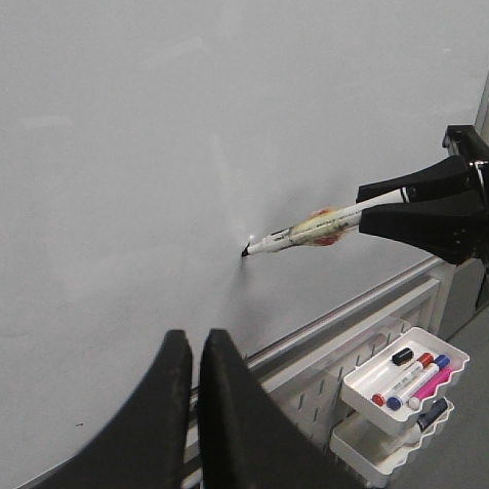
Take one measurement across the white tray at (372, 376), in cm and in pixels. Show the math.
Physical size ~ 9.1 cm
Opposite edges: (381, 352), (430, 405)
Apparent size = sqrt((430 - 381)**2 + (405 - 352)**2) = 72 px
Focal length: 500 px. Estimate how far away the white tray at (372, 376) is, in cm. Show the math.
Distance = focal length * physical size / apparent size = 500 * 9.1 / 72 = 63.2 cm
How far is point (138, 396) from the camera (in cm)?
8.3
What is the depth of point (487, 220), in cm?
32.6
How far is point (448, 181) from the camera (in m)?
0.341
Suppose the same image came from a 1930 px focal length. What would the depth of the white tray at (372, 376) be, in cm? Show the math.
Distance = focal length * physical size / apparent size = 1930 * 9.1 / 72 = 243.9 cm
